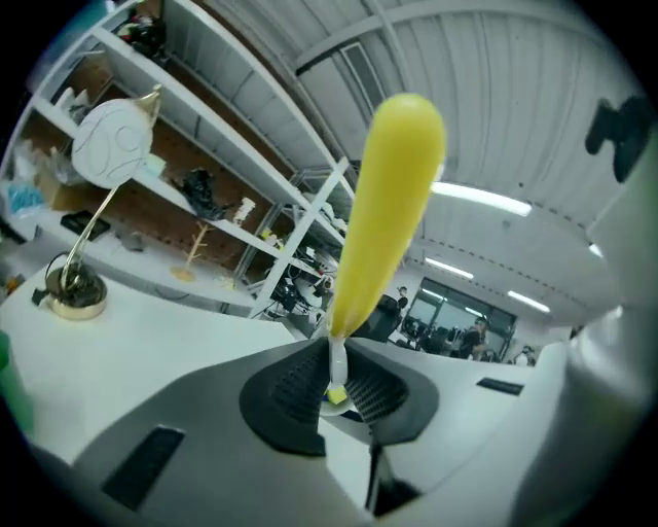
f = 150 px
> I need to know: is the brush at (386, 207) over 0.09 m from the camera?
no
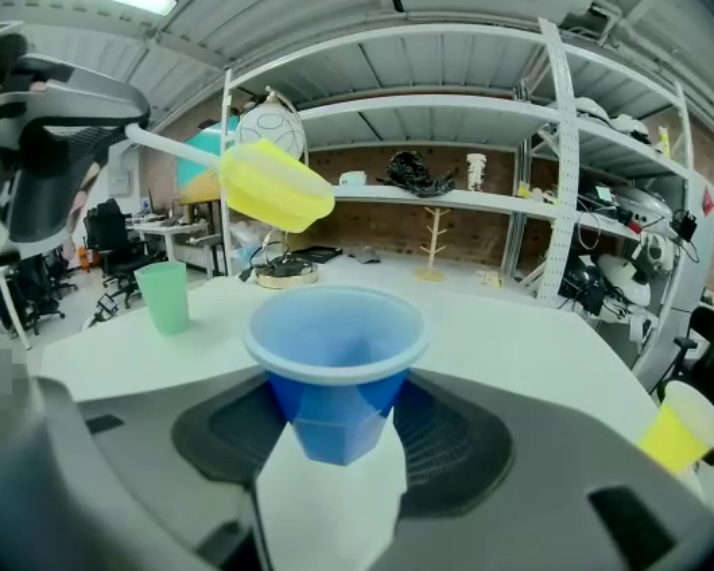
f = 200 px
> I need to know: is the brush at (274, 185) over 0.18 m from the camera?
no
